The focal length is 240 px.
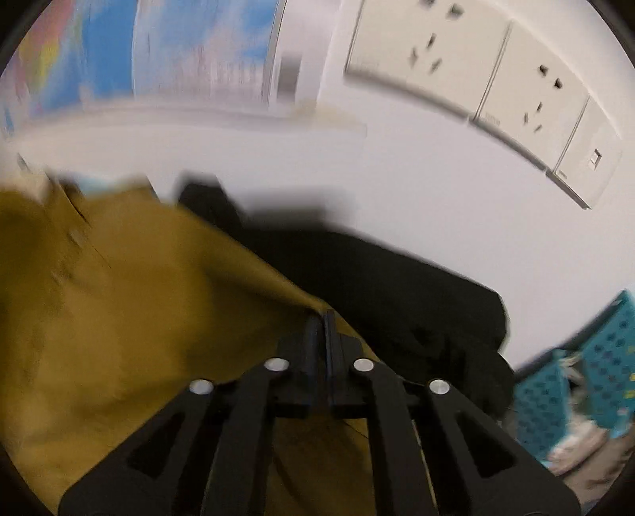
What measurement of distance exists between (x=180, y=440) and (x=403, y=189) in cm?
21.4

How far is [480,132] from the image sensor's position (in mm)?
134

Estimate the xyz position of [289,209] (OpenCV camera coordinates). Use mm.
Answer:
(-28, -54, 225)

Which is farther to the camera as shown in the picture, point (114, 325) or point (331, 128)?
point (331, 128)

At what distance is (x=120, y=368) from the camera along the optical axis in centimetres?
10.2

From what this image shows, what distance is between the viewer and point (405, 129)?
15.1cm

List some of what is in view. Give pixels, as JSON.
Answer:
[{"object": "black garment", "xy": [377, 289]}, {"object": "teal perforated basket", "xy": [587, 369]}]

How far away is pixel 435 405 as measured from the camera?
0.201 feet

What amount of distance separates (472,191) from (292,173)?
0.159m

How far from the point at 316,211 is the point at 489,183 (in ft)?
0.526

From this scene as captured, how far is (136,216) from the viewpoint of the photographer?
14.5 cm

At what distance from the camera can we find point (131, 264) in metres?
0.131

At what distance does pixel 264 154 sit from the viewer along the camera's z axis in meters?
0.188

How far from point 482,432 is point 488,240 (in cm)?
21.4

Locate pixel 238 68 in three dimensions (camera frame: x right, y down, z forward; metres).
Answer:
(-0.060, -0.147, 0.130)

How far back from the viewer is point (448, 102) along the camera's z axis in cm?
12.5

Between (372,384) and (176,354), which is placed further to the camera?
(176,354)

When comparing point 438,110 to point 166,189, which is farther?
point 166,189
